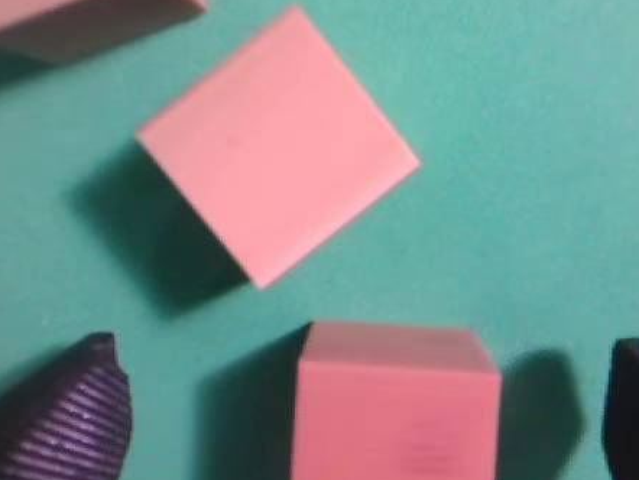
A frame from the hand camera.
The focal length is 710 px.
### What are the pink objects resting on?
A plain teal-green surface.

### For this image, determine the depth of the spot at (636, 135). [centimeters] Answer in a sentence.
The camera is separated from the spot at (636, 135) by 12.7 cm.

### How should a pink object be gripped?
By two opposite flat sides.

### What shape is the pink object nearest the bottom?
It looks like a cube with flat sides.

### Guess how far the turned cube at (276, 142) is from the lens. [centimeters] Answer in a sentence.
The turned cube at (276, 142) has a depth from the camera of 10.3 cm.

